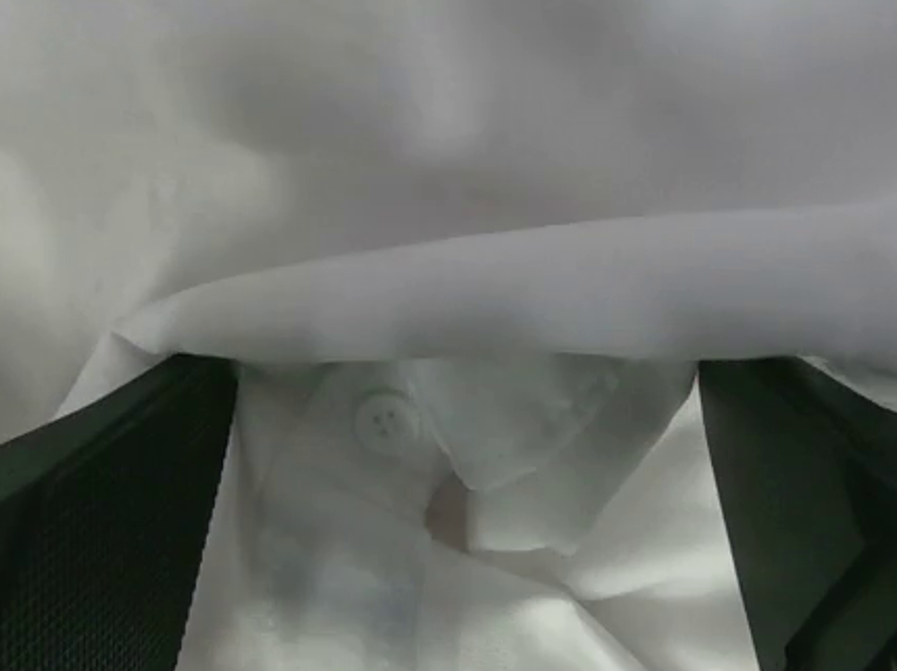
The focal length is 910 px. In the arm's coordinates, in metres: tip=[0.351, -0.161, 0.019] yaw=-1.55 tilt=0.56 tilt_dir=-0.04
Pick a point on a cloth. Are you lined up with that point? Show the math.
Cloth: pixel (303, 51)
Where the gripper would land: (475, 350)
Offset right in the picture ≈ -0.024 m
Offset up in the picture ≈ 0.051 m
Picture right, in the arm's axes = (cos(yaw), sin(yaw)) = (cos(-1.55), sin(-1.55)) = (0.021, -1.000)
Picture up, in the arm's axes = (-sin(yaw), cos(yaw)) = (1.000, 0.021)
Move = offset right × picture right + offset up × picture up = -0.024 × (0.021, -1.000) + 0.051 × (1.000, 0.021) = (0.050, 0.025) m
Target = tip + move = (0.351, -0.161) + (0.050, 0.025) = (0.401, -0.136) m
Distance to move = √(0.050² + 0.025²) = 0.056 m
Lined up (within 0.02 m)? 0.056 ≥ 0.02, so no
